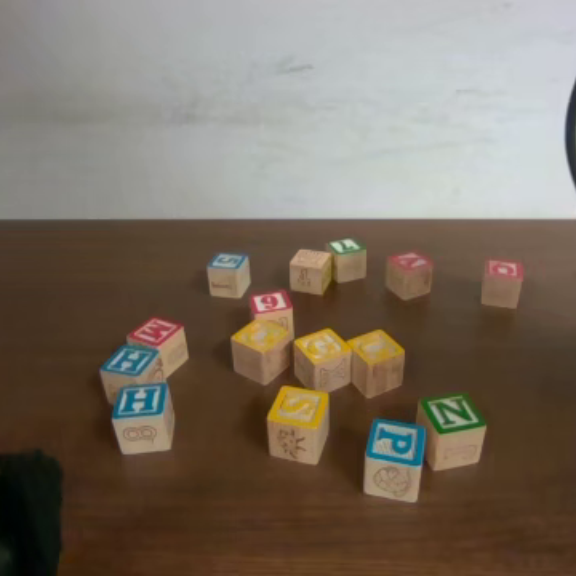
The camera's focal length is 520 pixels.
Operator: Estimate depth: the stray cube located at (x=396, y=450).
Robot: 27.8 cm
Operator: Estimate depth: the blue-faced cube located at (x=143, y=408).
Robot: 30.6 cm
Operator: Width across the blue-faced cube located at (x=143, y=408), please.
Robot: 3.4 cm
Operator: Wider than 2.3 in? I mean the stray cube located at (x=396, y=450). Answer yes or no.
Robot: no
